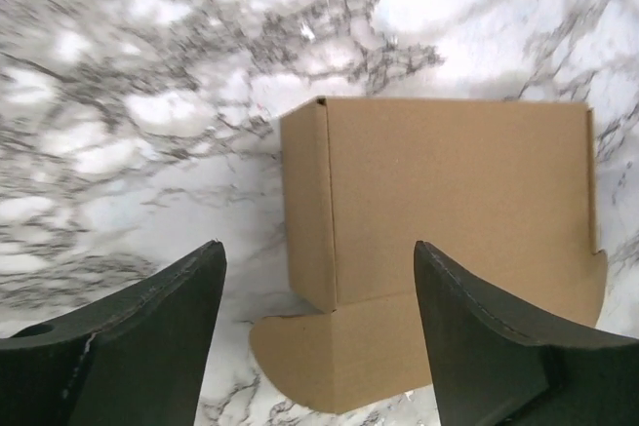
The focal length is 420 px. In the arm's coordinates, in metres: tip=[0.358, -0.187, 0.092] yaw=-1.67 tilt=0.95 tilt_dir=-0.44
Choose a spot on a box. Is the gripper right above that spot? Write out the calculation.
Box: pixel (462, 174)
Spot straight below the gripper: (259, 234)
Gap right in the image ≈ 0.088 m
Gap up in the image ≈ 0.030 m
Image right, in the arm's axes = (cos(yaw), sin(yaw)) = (cos(-1.67), sin(-1.67)) = (-0.099, -0.995)
Image up, in the arm's axes = (-sin(yaw), cos(yaw)) = (0.995, -0.099)
Move = gap right × image right + gap up × image up = 0.088 × (-0.099, -0.995) + 0.030 × (0.995, -0.099) = (0.021, -0.091) m
Target = tip + move = (0.358, -0.187) + (0.021, -0.091) = (0.379, -0.278) m
Distance to move = √(0.021² + (-0.091)²) = 0.093 m
Lined up (within 0.02 m)? 0.093 ≥ 0.02, so no
